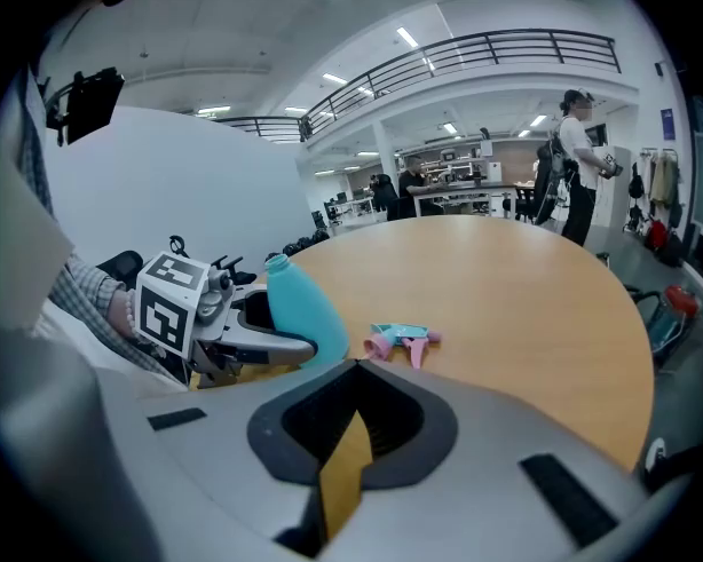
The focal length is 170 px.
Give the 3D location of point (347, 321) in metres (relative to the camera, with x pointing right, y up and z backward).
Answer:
(-0.007, -0.067, -0.282)

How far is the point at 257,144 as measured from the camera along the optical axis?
7.334 feet

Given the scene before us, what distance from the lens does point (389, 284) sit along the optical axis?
1.132 ft

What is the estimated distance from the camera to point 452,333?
7.84 inches

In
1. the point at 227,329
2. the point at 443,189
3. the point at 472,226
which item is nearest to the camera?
the point at 227,329

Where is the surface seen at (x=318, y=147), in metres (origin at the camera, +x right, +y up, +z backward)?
(-0.933, 3.733, -4.032)

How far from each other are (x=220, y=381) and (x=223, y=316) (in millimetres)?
91

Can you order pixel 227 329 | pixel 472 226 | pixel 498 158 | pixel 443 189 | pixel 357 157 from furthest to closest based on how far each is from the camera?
1. pixel 357 157
2. pixel 498 158
3. pixel 443 189
4. pixel 472 226
5. pixel 227 329

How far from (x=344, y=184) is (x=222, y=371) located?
18.123 feet

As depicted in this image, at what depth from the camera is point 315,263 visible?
0.568 meters

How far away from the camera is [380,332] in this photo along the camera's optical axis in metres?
0.199

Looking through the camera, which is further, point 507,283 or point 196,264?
point 507,283

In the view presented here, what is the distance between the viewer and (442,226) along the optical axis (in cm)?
60.7

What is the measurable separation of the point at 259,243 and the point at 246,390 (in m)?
2.782

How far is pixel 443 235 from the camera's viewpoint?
516 mm

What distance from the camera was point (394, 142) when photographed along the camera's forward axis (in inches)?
140.94

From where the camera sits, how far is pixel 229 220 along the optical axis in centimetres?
202.1

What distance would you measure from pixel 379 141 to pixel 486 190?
2707 mm

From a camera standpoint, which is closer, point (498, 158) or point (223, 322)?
point (223, 322)

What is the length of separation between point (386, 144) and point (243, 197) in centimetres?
301.5

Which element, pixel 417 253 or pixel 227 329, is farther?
pixel 417 253

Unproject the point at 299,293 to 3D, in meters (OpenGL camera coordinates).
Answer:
(-0.052, -0.013, -0.169)

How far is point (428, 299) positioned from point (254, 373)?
0.297m
